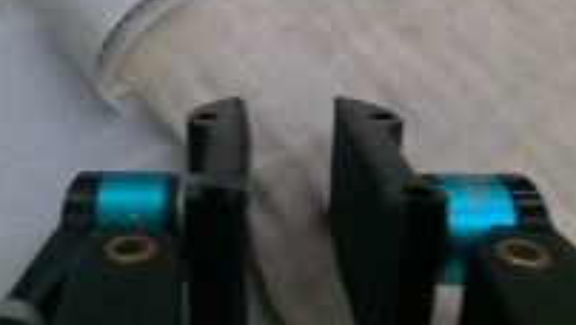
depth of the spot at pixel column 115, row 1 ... 11.9 centimetres
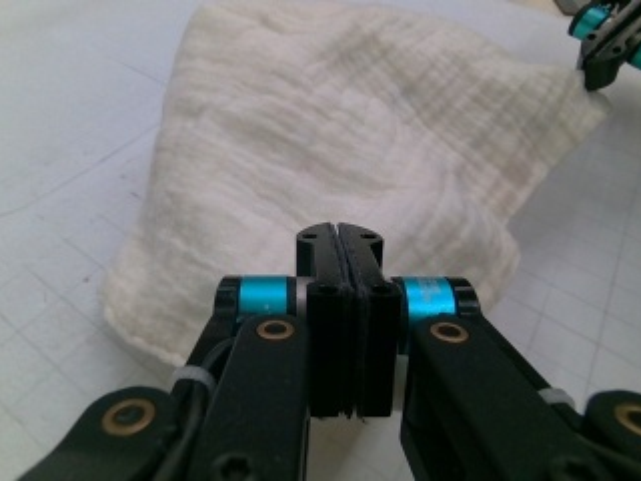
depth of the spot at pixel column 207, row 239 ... 13.2 centimetres
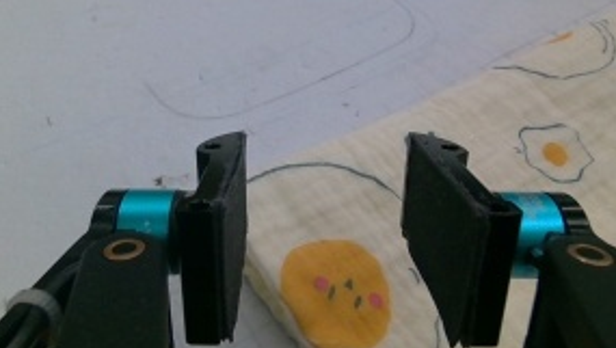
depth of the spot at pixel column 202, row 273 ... 7.5 centimetres
